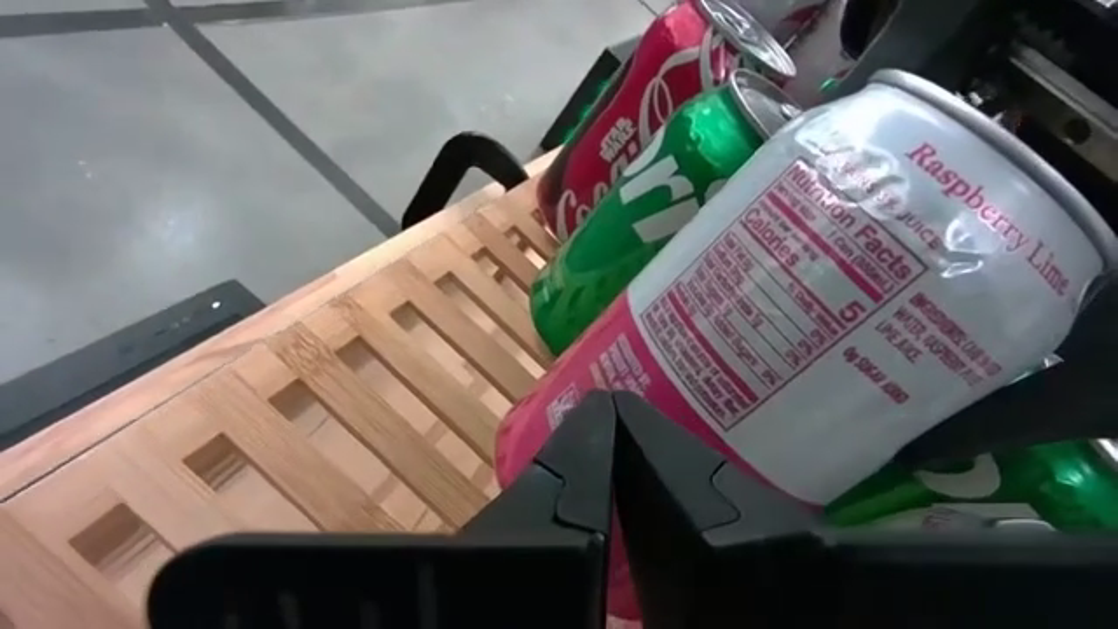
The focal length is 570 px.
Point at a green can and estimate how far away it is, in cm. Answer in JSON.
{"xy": [720, 128], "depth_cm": 16.6}
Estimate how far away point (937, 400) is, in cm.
10.9
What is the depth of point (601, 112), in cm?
25.0
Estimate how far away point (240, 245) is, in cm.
131.6
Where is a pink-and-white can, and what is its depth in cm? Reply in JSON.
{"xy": [876, 278], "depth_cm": 10.8}
